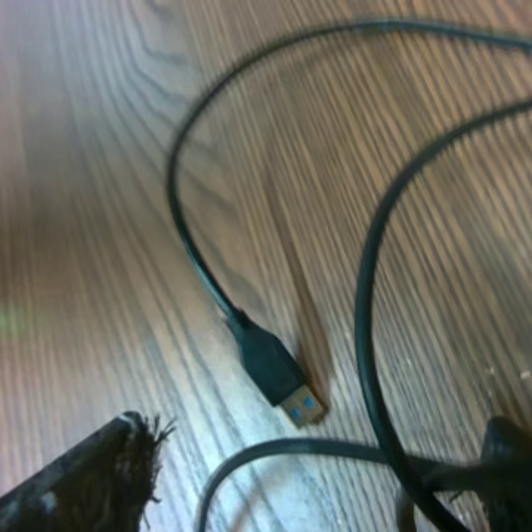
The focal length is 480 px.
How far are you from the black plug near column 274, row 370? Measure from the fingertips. 8.7cm
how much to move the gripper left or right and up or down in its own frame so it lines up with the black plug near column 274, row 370 1.9cm left, 3.9cm down
